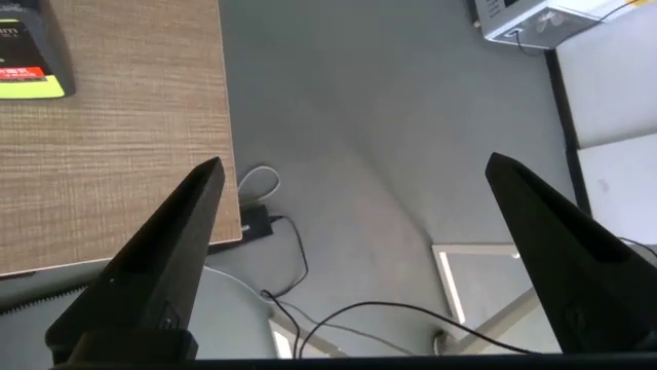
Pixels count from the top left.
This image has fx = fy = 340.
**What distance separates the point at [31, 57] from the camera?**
16.8 cm

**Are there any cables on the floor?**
Yes, several cables run across the floor.

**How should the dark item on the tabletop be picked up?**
Grip it gently by opposite sides.

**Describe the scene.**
A camera looks down past two black gripper fingers at a grey floor. A wood-grain tabletop is on the left, with a dark object bearing red and yellow markings near its corner. Cables trail over the floor, and pale frame pieces and a light-coloured device are visible on the right.

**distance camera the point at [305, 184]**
111.8 cm

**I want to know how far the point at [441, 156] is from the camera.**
148.0 cm

